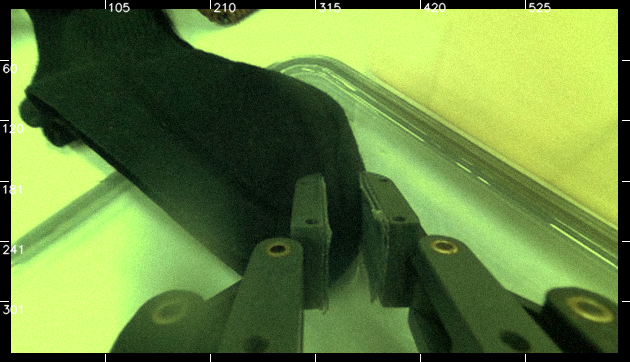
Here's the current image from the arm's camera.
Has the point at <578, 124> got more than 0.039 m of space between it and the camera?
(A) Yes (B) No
A
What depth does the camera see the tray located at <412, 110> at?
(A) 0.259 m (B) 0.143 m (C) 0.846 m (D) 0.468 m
B
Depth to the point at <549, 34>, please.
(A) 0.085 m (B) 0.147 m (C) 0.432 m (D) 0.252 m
A
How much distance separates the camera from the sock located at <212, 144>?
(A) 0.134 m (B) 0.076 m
A
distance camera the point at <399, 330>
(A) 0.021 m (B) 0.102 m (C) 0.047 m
B
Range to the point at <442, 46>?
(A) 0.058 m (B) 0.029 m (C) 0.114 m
C
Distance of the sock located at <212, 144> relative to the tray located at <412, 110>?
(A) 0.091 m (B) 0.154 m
A
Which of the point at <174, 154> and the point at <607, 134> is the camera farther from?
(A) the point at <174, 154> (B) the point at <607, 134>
A
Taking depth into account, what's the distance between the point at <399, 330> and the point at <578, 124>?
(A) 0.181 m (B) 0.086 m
B
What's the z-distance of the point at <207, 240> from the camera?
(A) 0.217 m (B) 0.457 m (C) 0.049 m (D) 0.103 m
D
